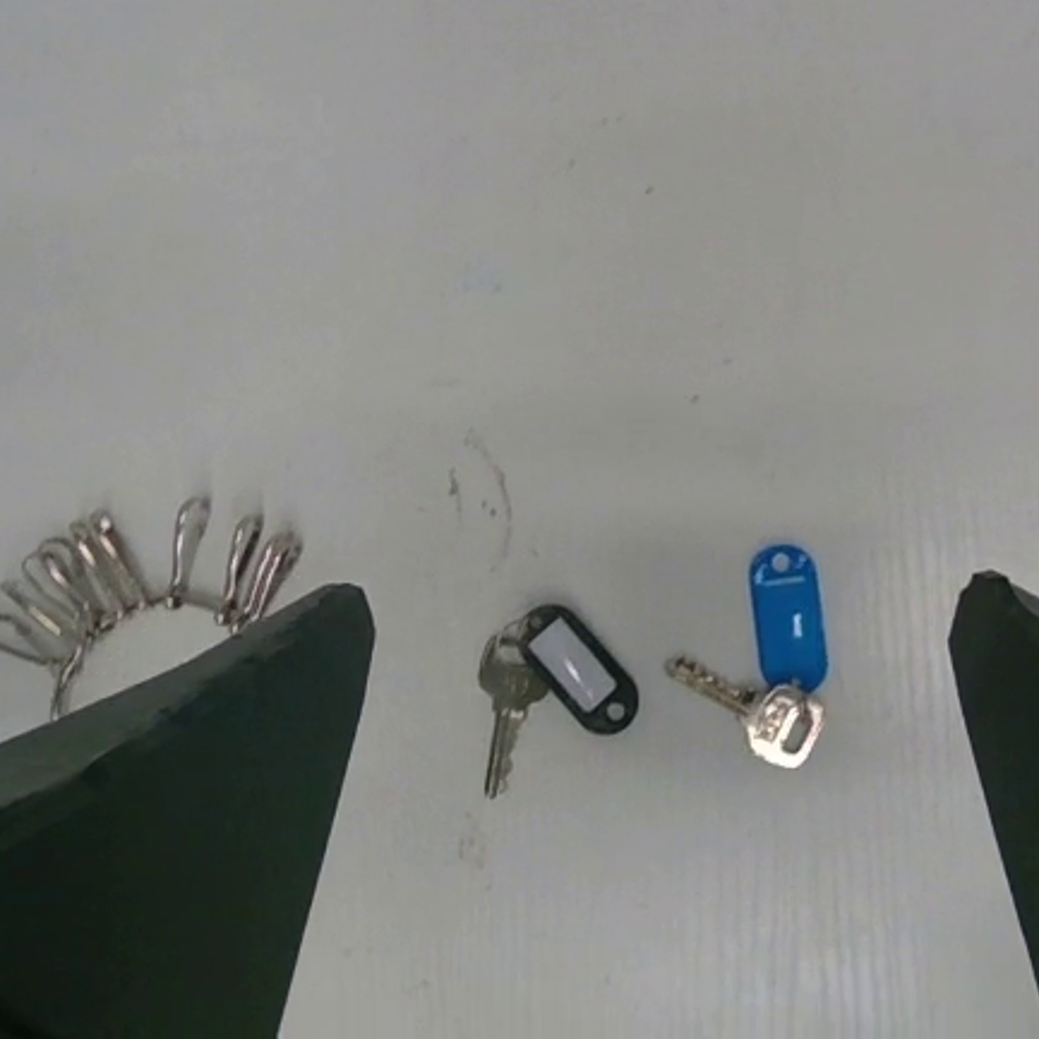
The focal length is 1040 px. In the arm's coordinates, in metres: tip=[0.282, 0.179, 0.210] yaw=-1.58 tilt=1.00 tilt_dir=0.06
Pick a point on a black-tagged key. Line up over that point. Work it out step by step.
Black-tagged key: pixel (569, 656)
Spot straight below the gripper: (724, 594)
Gap right in the image ≈ -0.051 m
Gap up in the image ≈ -0.019 m
Image right, in the arm's axes = (cos(yaw), sin(yaw)) = (cos(-1.58), sin(-1.58)) = (-0.009, -1.000)
Image up, in the arm's axes = (-sin(yaw), cos(yaw)) = (1.000, -0.009)
Move = gap right * image right + gap up * image up = -0.051 * (-0.009, -1.000) + (-0.019) * (1.000, -0.009) = (-0.019, 0.051) m
Target = tip + move = (0.282, 0.179) + (-0.019, 0.051) = (0.263, 0.230) m
Length of the move = sqrt((-0.019)^2 + 0.051^2) = 0.054 m
Lined up already (within 0.02 m)? 0.054 >= 0.02, so no
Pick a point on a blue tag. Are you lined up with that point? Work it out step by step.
Blue tag: pixel (781, 569)
Spot straight below the gripper: (724, 594)
Gap right in the image ≈ 0.018 m
Gap up in the image ≈ 0.008 m
Image right, in the arm's axes = (cos(yaw), sin(yaw)) = (cos(-1.58), sin(-1.58)) = (-0.009, -1.000)
Image up, in the arm's axes = (-sin(yaw), cos(yaw)) = (1.000, -0.009)
Move = gap right * image right + gap up * image up = 0.018 * (-0.009, -1.000) + 0.008 * (1.000, -0.009) = (0.008, -0.018) m
Target = tip + move = (0.282, 0.179) + (0.008, -0.018) = (0.290, 0.161) m
Length of the move = sqrt(0.008^2 + (-0.018)^2) = 0.01970 m
Lined up (within 0.02 m)? 0.01970 < 0.02, so yes
